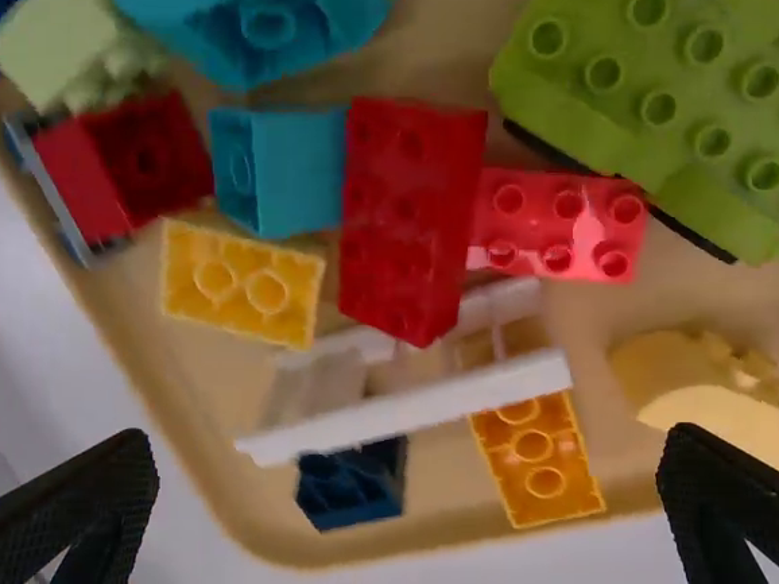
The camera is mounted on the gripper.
Determine if the end effector, advanced 30 mm along its pointing direction, would still be short of the dark navy block at <352, 483>. Reply YES or NO.
Answer: YES
Is the pale-yellow curved block at <719, 397> positioned to the left or right of the gripper in this frame?
Answer: right
Left or right of the gripper: the dark navy block at <352, 483>?
Answer: left
Camera view: the pinkish-red studded brick at <557, 223> left or right of the gripper?
Answer: right
Calculate the end-effector-frame translation, excluding approach, that aligns the gripper with the yellow brick at <240, 282>. Use millimeters. Use signs: + is right and down.
Answer: -49, -1
gap between jaw tips and the small orange brick at <539, 460>, in millimeters?
Answer: 90
Quick one: in the hand's frame, is the glossy red brick at <411, 220> up or down from the tool line, and how far, in millimeters? Use signs: + is down.
Answer: -24
In the wrist-mounted camera's frame, is an up or a down shift needed to point at the pinkish-red studded brick at <557, 223>?
Answer: up
